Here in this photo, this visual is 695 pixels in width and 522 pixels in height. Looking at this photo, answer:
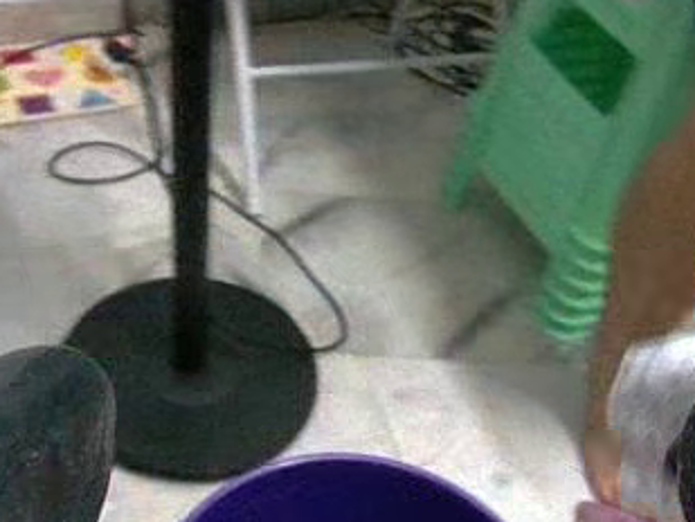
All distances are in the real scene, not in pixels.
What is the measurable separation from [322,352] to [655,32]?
49.4cm

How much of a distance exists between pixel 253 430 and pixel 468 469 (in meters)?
0.239

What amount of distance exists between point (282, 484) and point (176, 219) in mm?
325

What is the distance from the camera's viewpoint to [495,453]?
999 millimetres

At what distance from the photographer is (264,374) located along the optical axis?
996 mm

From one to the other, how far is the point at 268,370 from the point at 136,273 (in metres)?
0.222

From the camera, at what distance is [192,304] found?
2.988 feet

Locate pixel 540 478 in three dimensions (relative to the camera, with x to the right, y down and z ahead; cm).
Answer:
(21.2, 24.0, 98.4)

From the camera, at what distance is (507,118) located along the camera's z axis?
1.177 meters

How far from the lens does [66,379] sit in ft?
0.287

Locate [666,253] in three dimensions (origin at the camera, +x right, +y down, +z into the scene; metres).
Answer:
(0.291, -0.005, 0.840)

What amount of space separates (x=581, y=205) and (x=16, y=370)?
103.4 cm

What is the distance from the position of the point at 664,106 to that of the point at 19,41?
0.933 metres

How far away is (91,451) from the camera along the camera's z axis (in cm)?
9.1

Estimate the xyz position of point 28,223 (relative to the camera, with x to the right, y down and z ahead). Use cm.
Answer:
(-39.4, -4.3, 113.2)

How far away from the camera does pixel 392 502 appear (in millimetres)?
635

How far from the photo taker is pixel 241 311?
3.461ft

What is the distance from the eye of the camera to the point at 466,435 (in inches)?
39.74
